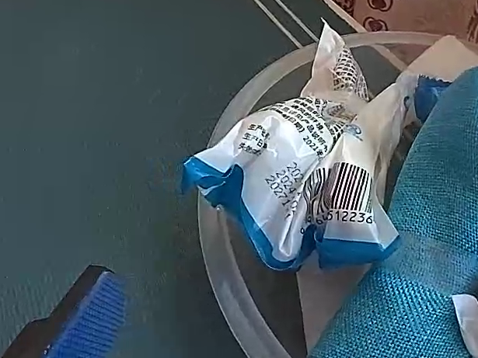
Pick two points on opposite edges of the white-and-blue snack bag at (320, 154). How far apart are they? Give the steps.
Physical span ≈ 5.0 cm
Endpoints: (272, 105), (396, 232)
Span in pixels = √((396 - 272)² + (232 - 105)²) = 177 px
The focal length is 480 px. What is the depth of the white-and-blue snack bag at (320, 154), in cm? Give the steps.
Distance from the camera = focal length × physical span / span in pixels = 480 × 5.0 / 177 = 13.6 cm
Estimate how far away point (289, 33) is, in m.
0.297
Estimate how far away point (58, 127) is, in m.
0.214
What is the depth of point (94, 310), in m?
0.095
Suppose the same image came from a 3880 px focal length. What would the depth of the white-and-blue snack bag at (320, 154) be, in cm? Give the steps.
Distance from the camera = focal length × physical span / span in pixels = 3880 × 5.0 / 177 = 109.6 cm
